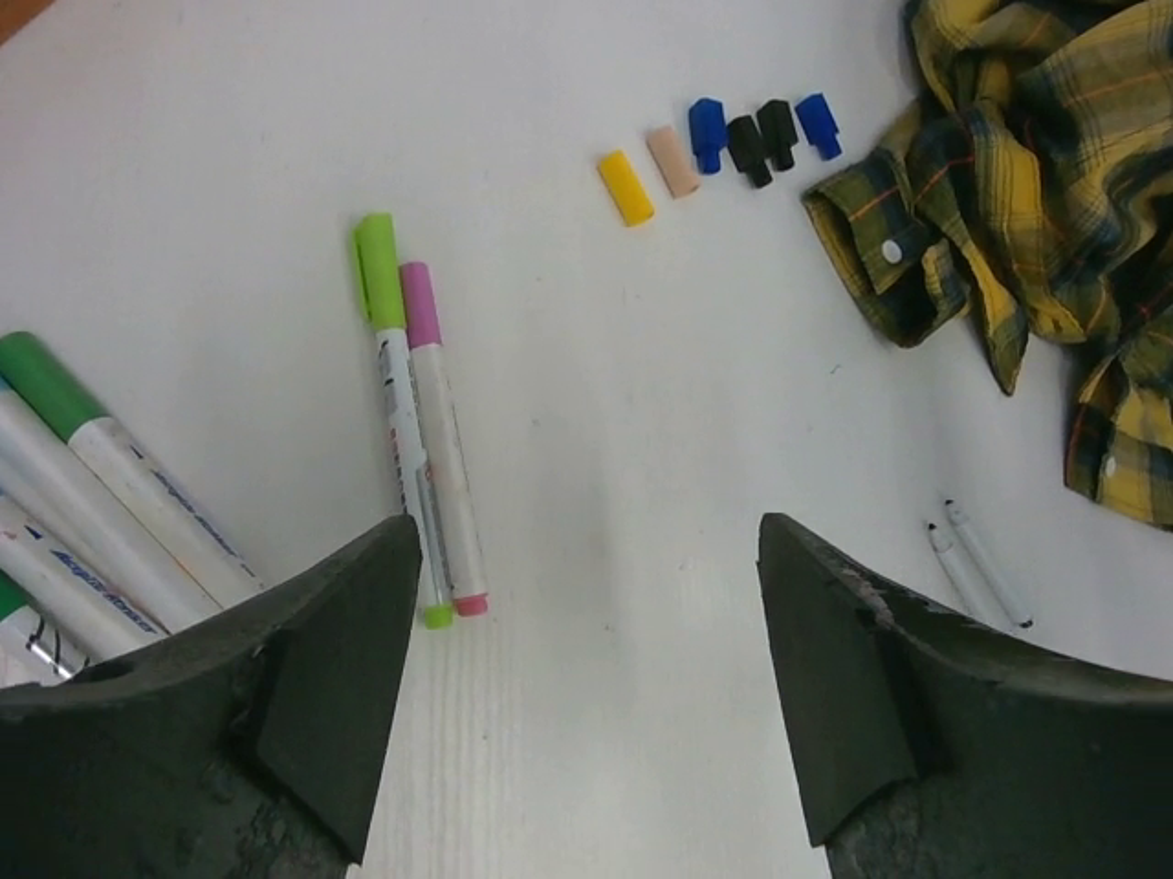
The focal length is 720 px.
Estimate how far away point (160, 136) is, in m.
0.22
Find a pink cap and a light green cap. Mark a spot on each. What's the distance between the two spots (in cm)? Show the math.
Pink cap: pixel (413, 273), depth: about 24.8 cm
Light green cap: pixel (376, 260), depth: about 24.1 cm
Gap across the image: about 1.1 cm
Depth gap = 24.8 - 24.1 = 0.7 cm
Straight-line distance = sqrt(gap across the image^2 + depth gap^2) = sqrt(1.1^2 + 0.7^2) = 1.3 cm
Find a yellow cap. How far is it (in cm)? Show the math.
Position in the image: (625, 187)
Edges: (609, 154), (642, 222)
Size in pixels = sqrt((642 - 609)^2 + (222 - 154)^2) = 76 px
Physical size: about 3.1 cm
Depth = focal length * physical size / size in pixels = 720 * 3.1 / 76 = 29.4 cm
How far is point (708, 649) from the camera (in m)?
0.28
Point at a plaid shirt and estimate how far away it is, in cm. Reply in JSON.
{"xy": [1012, 200], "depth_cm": 37.4}
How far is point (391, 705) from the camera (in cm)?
12.5
